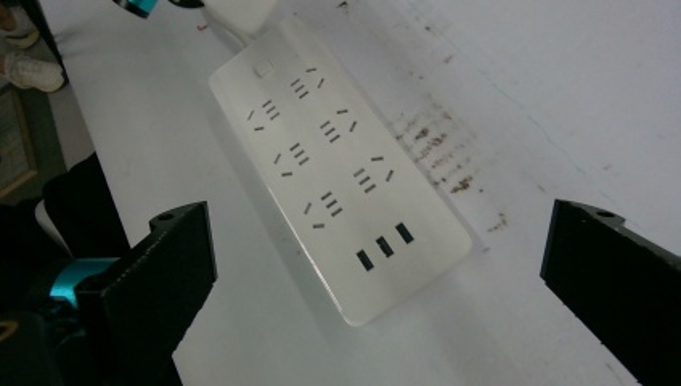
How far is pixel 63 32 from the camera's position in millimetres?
376

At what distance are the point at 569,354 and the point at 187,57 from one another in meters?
0.367

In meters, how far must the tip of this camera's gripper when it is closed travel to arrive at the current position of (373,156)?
0.112

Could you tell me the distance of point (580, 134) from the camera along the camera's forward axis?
21.8 centimetres

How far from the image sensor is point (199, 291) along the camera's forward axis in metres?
0.091

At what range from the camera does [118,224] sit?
408 millimetres

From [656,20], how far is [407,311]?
0.245 metres

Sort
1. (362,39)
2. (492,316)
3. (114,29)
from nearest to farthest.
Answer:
(492,316), (362,39), (114,29)

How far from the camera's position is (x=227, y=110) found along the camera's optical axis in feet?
0.848

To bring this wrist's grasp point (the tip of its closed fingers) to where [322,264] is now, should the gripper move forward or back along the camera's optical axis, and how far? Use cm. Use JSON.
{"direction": "forward", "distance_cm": 9.9}

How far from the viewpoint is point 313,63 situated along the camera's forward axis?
249mm

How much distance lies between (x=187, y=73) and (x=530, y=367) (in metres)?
0.343

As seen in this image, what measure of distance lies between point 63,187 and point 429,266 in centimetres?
45.3

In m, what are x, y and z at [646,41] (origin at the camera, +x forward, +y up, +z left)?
(0.222, 0.096, -0.195)

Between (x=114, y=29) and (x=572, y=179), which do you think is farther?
(x=114, y=29)

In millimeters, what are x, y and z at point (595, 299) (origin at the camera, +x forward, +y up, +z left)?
(80, -25, -59)

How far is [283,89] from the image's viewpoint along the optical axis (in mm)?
250

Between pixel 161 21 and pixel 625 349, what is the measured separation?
1.343ft

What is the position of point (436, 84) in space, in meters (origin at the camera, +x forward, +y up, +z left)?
(0.251, 0.078, -0.069)

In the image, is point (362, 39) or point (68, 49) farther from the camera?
point (68, 49)

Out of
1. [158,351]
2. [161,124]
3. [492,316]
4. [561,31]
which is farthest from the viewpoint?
[161,124]

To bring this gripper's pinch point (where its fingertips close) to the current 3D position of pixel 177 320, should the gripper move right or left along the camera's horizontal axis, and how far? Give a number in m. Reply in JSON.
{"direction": "left", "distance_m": 0.046}

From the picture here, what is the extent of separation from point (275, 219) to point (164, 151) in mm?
125

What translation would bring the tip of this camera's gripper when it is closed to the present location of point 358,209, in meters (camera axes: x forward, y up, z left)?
(0.101, -0.004, -0.003)

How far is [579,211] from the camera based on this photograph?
85 mm

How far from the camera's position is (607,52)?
22.6 centimetres

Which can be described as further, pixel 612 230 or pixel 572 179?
pixel 572 179
